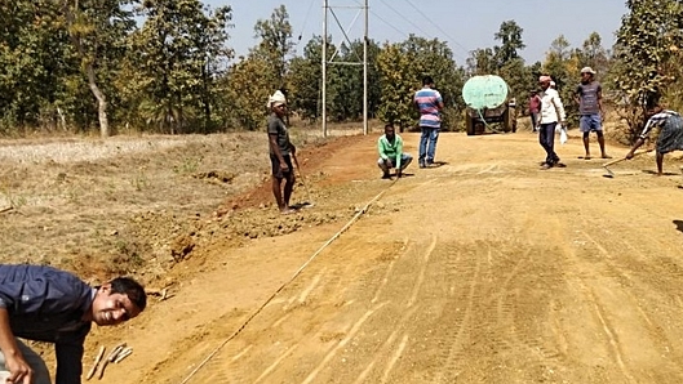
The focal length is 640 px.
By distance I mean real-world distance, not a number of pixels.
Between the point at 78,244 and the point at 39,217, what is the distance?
1829 millimetres

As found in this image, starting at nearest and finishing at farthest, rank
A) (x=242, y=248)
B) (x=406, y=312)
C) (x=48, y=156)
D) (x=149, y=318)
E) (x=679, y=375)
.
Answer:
(x=679, y=375) → (x=406, y=312) → (x=149, y=318) → (x=242, y=248) → (x=48, y=156)

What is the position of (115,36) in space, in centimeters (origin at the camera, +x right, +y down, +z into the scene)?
(-1206, -831, 3473)

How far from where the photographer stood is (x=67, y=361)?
3.08 m

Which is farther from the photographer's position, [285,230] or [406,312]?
[285,230]

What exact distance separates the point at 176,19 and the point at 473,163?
19.6 metres

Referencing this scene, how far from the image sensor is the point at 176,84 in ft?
90.6

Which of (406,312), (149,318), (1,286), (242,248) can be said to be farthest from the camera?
(242,248)

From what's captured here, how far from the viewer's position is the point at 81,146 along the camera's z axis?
17.5 metres

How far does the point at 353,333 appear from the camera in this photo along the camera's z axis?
4.38m

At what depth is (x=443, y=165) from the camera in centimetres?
1174

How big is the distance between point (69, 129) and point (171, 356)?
2648 cm

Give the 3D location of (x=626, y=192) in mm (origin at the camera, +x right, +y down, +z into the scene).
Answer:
(3614, 8, 8002)

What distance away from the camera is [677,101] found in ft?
48.9

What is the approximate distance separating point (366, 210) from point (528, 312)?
12.5ft

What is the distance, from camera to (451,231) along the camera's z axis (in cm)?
648

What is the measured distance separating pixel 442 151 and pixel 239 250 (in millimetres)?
8589

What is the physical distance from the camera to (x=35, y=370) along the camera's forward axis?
3.04m

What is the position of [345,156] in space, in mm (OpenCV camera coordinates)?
(97, -855, 15459)

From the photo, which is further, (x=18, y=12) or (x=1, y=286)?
(x=18, y=12)

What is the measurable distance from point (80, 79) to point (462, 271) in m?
27.8

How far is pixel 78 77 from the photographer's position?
1152 inches

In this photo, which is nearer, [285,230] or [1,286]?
[1,286]
